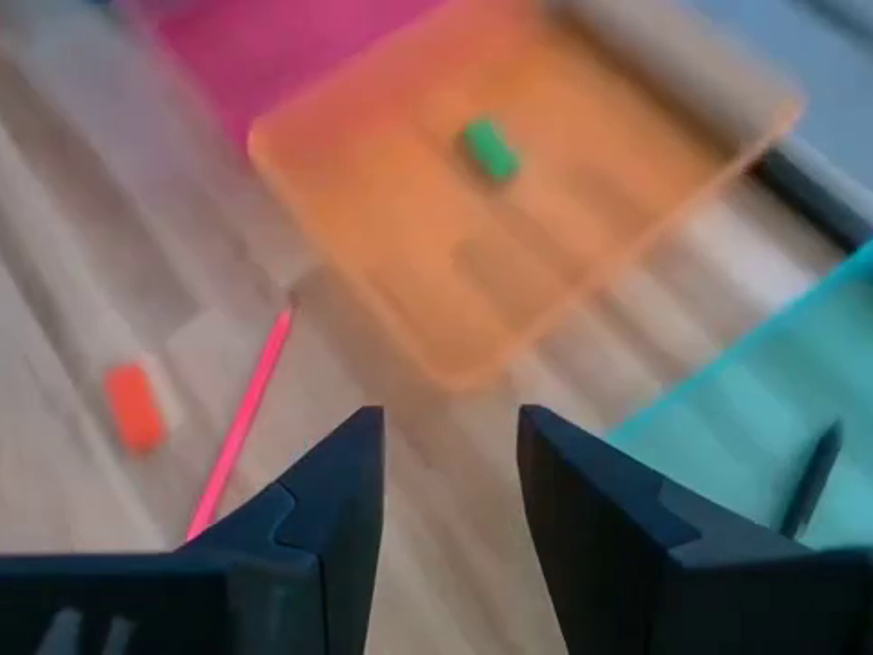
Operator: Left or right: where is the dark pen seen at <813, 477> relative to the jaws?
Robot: Right
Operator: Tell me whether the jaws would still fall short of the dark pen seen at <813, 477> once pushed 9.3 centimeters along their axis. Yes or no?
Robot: Yes
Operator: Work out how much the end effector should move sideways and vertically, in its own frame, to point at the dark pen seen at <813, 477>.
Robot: 20.4 centimeters right, then 12.4 centimeters down
